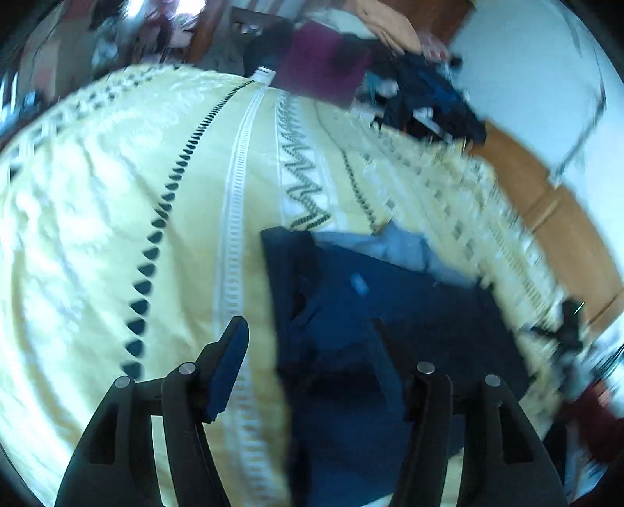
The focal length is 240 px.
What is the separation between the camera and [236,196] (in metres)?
0.305

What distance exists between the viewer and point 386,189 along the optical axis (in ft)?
1.786

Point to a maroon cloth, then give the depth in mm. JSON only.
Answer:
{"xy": [324, 66], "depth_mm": 982}

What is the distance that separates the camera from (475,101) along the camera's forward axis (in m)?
1.084

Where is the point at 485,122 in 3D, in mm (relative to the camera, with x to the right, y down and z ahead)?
(1167, -920, 1042)

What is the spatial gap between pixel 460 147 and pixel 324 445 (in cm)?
162.4

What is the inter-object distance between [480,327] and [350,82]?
137.8 centimetres

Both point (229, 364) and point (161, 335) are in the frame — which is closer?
point (229, 364)

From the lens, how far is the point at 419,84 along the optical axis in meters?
1.041

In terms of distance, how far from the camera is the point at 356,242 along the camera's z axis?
0.354 meters

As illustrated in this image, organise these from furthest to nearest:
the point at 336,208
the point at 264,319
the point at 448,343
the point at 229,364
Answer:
the point at 336,208 > the point at 448,343 > the point at 264,319 > the point at 229,364

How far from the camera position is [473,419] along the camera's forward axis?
0.052 m

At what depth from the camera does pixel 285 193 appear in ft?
1.173

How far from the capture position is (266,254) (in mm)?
267

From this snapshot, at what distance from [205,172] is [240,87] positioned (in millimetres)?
610

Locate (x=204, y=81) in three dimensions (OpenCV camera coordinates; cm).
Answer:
(-34.1, -60.2, 57.6)

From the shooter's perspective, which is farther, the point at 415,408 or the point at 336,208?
the point at 336,208

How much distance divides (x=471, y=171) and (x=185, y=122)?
1.223 metres
